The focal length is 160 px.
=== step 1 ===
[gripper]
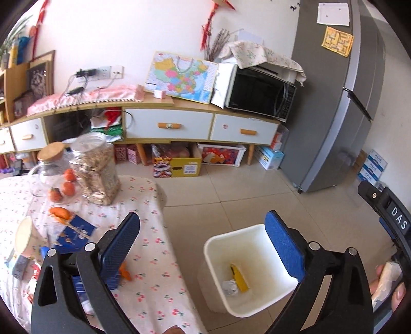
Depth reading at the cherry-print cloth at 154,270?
23.9 cm

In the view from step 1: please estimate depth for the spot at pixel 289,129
107.2 cm

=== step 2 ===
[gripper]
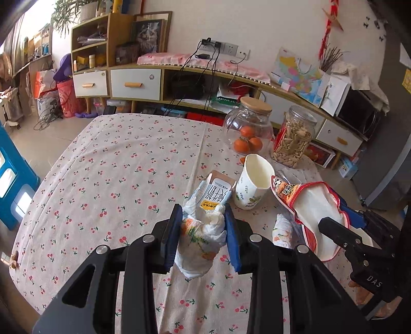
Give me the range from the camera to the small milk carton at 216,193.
26.8 cm

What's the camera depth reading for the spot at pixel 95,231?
20.0 cm

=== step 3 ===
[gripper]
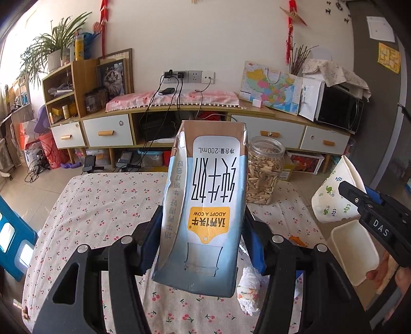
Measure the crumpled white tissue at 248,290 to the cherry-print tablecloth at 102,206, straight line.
38.6 cm

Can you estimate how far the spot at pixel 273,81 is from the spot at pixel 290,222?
91.4 cm

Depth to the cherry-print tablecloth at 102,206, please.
35.2 cm

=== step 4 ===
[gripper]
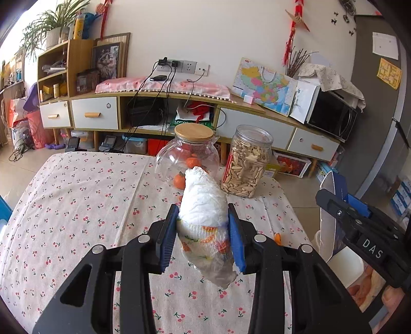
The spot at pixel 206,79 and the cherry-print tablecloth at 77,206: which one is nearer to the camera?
the cherry-print tablecloth at 77,206

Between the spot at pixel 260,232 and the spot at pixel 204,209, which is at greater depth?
the spot at pixel 260,232

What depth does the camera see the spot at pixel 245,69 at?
85.2 cm

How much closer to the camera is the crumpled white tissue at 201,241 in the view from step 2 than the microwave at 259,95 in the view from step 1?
68.7 cm

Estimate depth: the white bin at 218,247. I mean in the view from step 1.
38.9 cm

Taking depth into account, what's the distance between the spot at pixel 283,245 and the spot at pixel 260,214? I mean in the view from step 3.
31.5 cm

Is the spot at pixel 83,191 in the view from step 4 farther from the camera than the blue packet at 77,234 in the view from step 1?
yes

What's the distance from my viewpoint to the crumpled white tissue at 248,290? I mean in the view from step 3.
19.3 cm

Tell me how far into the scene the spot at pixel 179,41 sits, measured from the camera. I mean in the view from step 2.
82.3 cm

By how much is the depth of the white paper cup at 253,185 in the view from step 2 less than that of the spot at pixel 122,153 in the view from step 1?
72.8 cm

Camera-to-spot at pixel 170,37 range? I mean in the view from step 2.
79.9 cm

